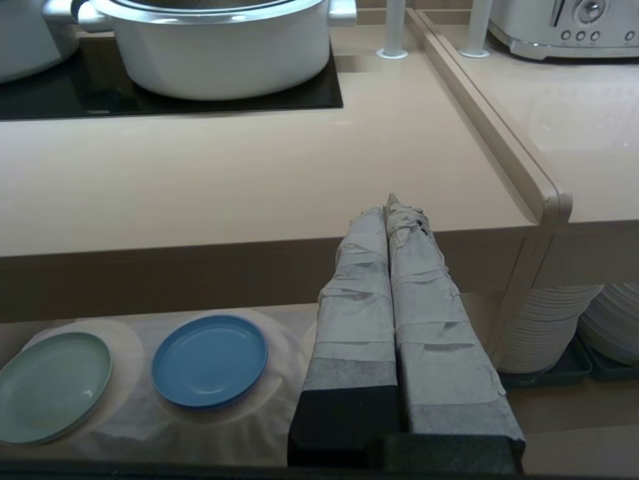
What's the depth to the mint-green plate @ column 46, row 387 in inches? Leave out the unit. Answer: 29.3
In three-dimensional space, how far apart are the counter @ column 189, row 179 and the blue plate @ column 209, row 360 in inches? Leave out the unit. Answer: 16.0
Is the blue plate @ column 209, row 360 or the counter @ column 189, row 179 the nearer one? Answer: counter
Is the surface at column 594, row 201 farther from the camera than the surface at column 398, row 91? Write 1 for yes and 0 for no. Answer: 0
how about the surface at column 224, row 21, is it farther than 40 inches from the camera
Write 1 for yes and 0 for no. Answer: 0
